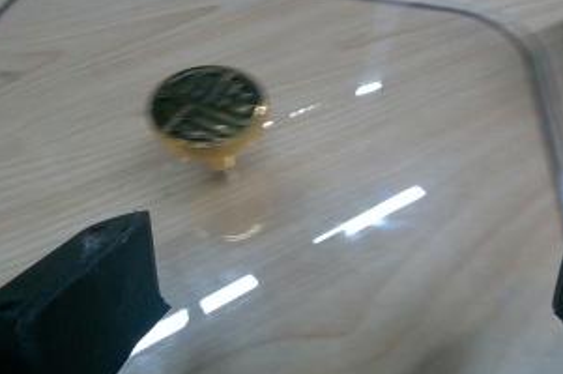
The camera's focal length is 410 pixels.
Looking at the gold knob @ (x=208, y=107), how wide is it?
Approximately 1.3 in.
